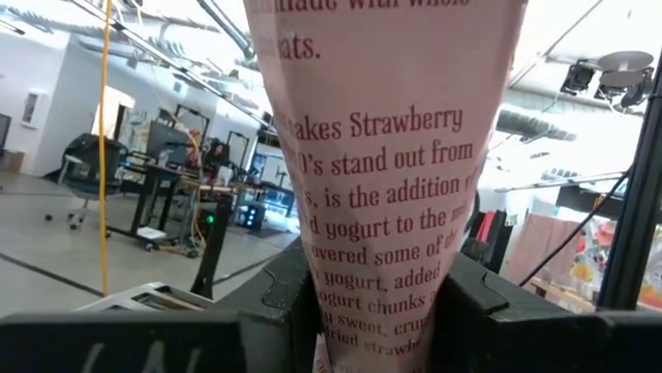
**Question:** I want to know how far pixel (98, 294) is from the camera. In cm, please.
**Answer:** I'd estimate 245.2 cm.

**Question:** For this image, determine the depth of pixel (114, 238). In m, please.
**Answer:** It's about 3.525 m away.

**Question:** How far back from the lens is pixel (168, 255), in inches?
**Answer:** 139.2 in or so.

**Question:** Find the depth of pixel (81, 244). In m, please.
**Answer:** Roughly 3.203 m from the viewpoint.

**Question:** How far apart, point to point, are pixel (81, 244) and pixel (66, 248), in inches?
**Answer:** Around 7.2 in, point to point.

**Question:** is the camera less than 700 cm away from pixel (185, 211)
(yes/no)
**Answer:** yes

